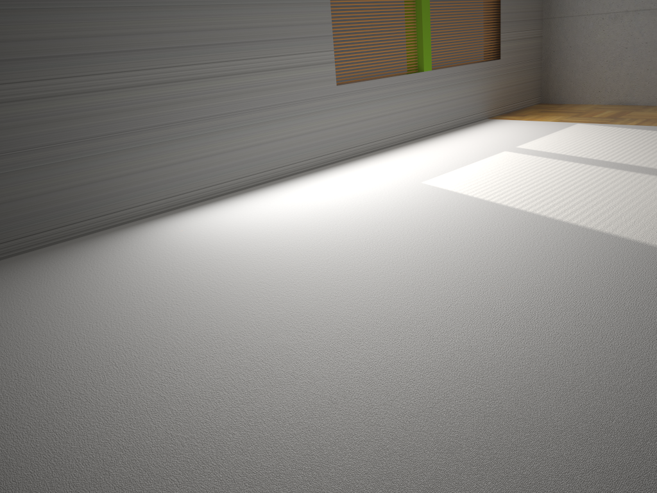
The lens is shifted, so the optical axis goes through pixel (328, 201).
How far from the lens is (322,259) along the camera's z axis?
2844mm

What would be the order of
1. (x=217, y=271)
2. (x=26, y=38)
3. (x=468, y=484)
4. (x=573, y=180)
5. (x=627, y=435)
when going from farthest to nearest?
1. (x=573, y=180)
2. (x=26, y=38)
3. (x=217, y=271)
4. (x=627, y=435)
5. (x=468, y=484)

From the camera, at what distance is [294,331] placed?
215cm

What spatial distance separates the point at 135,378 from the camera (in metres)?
1.93

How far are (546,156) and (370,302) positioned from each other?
2.90 metres

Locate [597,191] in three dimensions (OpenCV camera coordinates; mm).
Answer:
(1694, -60, 3569)

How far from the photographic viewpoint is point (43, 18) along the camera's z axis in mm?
3205

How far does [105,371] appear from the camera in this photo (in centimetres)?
199

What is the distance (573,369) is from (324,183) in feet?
9.11

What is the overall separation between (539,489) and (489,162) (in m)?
3.47

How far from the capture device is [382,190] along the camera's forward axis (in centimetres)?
401

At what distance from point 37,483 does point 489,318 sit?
1.54 meters

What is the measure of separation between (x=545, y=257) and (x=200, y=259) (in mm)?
1714

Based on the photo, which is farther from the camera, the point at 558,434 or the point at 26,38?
the point at 26,38

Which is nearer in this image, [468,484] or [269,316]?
[468,484]

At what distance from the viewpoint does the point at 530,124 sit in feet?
20.0

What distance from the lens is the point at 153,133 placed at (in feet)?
12.4

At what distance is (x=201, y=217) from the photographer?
3.73 m

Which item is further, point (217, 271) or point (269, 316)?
point (217, 271)

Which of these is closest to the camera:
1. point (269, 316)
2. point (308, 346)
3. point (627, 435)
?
point (627, 435)

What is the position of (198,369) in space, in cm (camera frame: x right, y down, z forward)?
(-45, 58, 195)

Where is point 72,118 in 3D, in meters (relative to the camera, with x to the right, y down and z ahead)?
(-1.53, -0.49, 3.39)

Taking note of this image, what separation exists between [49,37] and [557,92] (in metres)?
6.26
